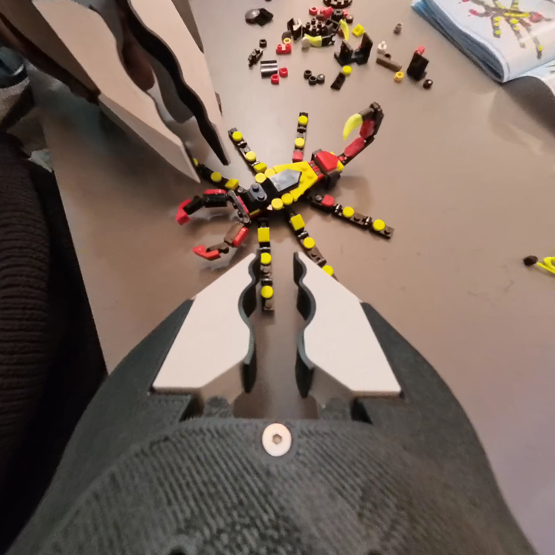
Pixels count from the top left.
Which of the two, the booklet located at (486, 30) or point (539, 355), is further from the camera?
Answer:
booklet located at (486, 30)
Which sits closer to the camera, point (477, 19) or point (541, 453), in this frame?
Answer:
point (541, 453)
From the camera, how far is point (527, 518)? (in cm) Just the number.
Answer:
13.0
Compare the depth of point (1, 537) and point (476, 74). Which is farther?
Answer:
point (476, 74)
Camera-to-point (287, 407) range? (in cm) Just the number.
Answer:
14.8
How far off is point (476, 74) from point (541, 453)? (in cm) Just the number.
Answer:
30.7
What is the direct line distance between the booklet located at (486, 30) and point (1, 537)? (in cm) Just the number.
Answer:
54.2
how far between point (527, 518) and point (287, 407)
(in cm) Just the number.
Answer:
14.0
